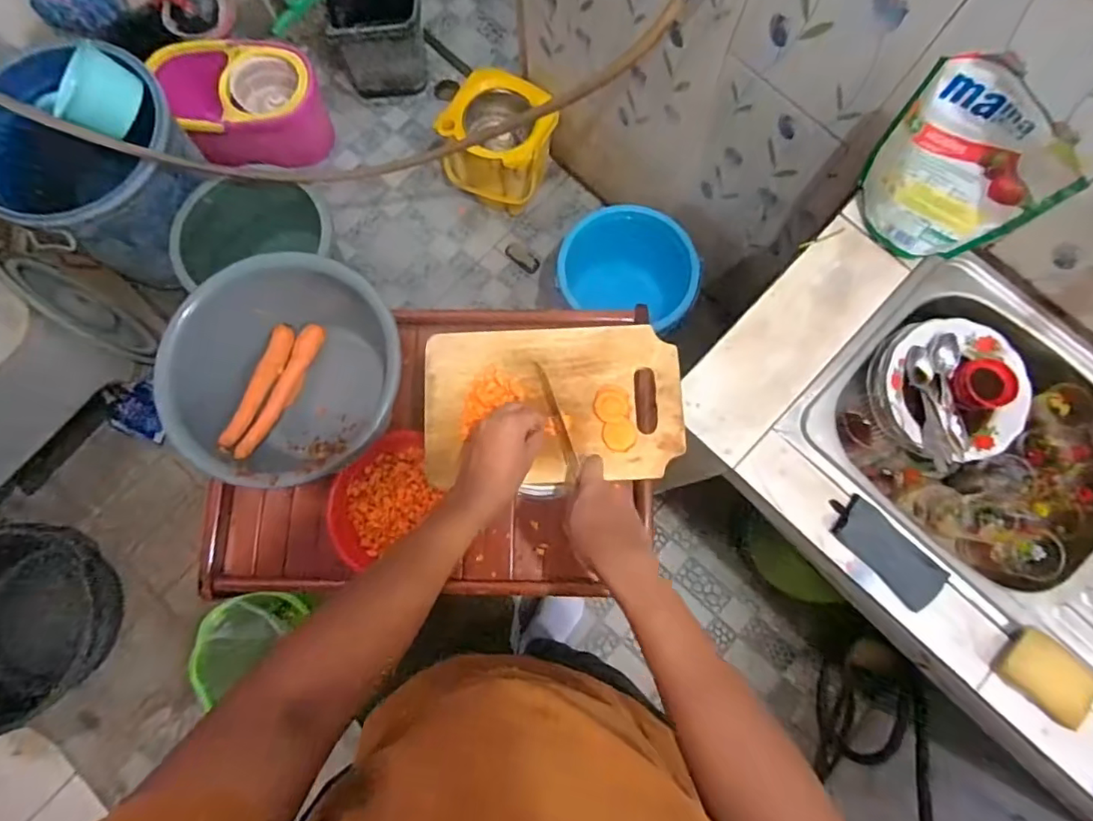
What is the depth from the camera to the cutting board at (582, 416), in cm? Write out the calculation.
Opposite edges: (423, 417), (683, 406)
Actual span across the view: about 30.1 cm
Span in pixels = sqrt((683 - 423)^2 + (417 - 406)^2) = 260 px
Focal length: about 560 px
Distance = focal length * actual span / span in pixels = 560 * 30.1 / 260 = 64.8 cm
